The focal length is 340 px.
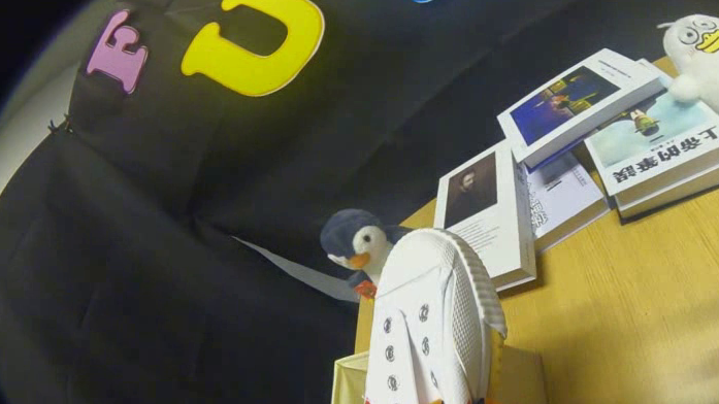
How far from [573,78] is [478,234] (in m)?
0.326

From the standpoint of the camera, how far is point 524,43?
1.791 ft

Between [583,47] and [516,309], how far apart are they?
58.7 centimetres

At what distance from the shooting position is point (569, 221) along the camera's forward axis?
36.5cm

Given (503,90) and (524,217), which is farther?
(503,90)

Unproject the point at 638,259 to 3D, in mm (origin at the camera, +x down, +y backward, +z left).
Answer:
(58, -272, -299)

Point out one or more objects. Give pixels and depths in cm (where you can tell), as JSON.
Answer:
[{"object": "wooden table", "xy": [680, 320], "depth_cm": 19.2}, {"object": "white canvas shoe", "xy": [427, 330]}]

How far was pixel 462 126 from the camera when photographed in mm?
722

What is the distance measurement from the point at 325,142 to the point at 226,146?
0.284 meters

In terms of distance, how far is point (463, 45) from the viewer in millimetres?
591

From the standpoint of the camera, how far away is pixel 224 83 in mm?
737

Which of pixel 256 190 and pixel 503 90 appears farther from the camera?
pixel 256 190

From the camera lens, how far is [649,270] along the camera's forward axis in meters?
0.253

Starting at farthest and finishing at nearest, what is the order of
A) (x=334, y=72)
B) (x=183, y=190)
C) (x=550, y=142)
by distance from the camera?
(x=183, y=190)
(x=334, y=72)
(x=550, y=142)

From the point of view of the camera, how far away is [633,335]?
8.97 inches

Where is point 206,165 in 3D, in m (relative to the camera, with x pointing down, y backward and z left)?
(-0.141, -0.917, 0.450)

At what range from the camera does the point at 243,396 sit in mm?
779

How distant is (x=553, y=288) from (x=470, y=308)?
1.006 feet
